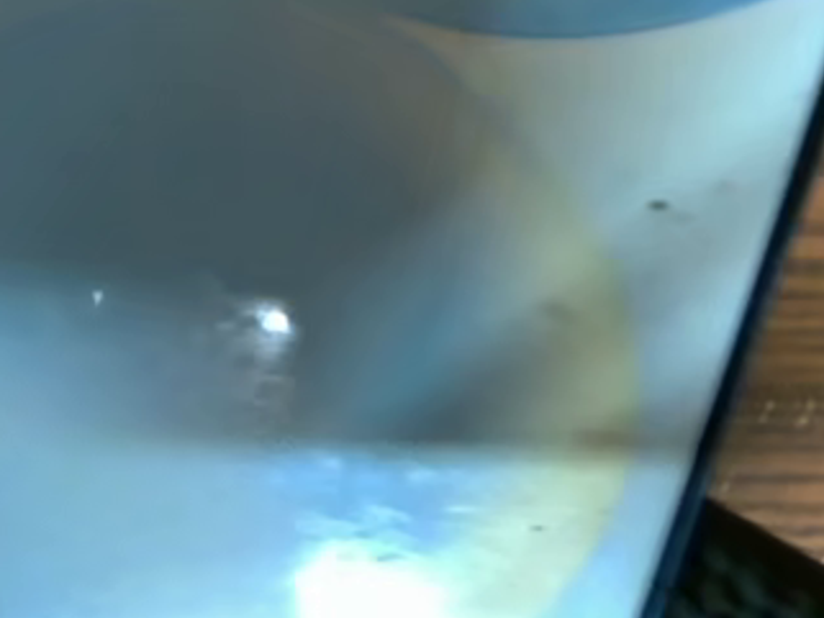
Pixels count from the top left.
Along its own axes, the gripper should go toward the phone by 4 mm right and 57 mm up.
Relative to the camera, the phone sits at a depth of 61 mm.
